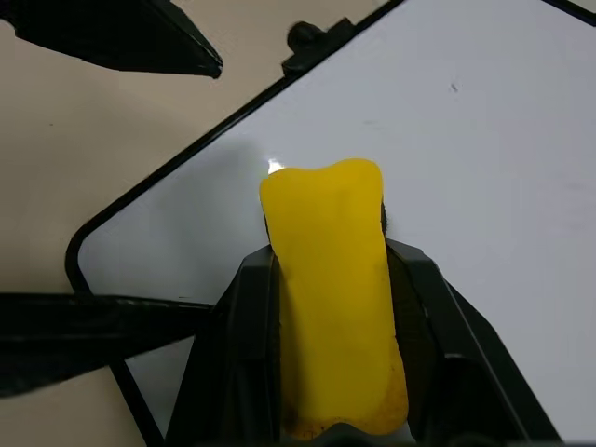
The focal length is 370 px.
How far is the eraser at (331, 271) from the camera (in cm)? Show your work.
Real size ≈ 6.3 cm
Edge pixels: (321, 169), (346, 423)
Size in pixels = √((346 - 321)² + (423 - 169)²) = 255 px
Depth = focal length × real size / size in pixels = 370 × 6.3 / 255 = 9.1 cm
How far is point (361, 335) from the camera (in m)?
0.083
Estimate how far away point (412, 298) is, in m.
0.074
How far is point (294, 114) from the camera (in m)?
0.129
